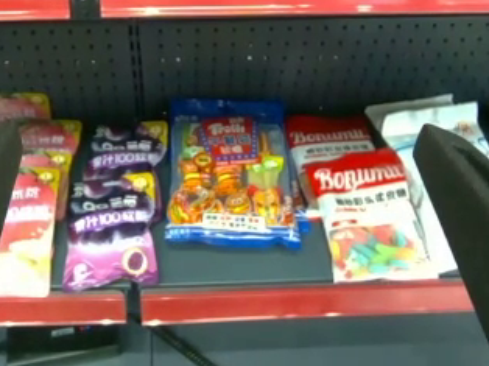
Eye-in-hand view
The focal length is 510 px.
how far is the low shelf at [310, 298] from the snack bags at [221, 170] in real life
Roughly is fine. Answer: Best guess: 187 millimetres.
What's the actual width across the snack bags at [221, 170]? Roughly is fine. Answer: Maybe 151 millimetres.
